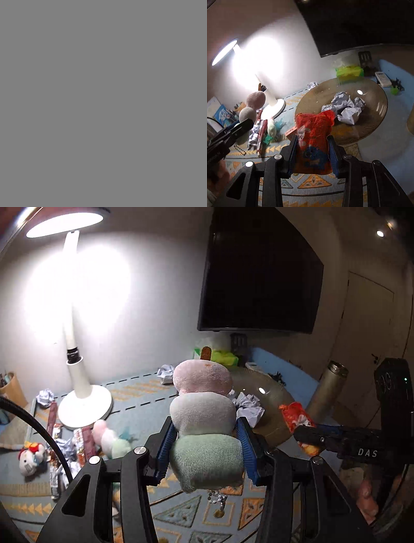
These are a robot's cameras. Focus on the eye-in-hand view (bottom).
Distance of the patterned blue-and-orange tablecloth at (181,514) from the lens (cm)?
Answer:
approximately 17.2 centimetres
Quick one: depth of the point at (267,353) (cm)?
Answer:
approximately 58.6 centimetres
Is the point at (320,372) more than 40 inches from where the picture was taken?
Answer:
yes
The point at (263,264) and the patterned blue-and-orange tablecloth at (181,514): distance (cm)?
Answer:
approximately 65.2 centimetres
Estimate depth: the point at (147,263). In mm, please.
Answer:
approximately 315 millimetres
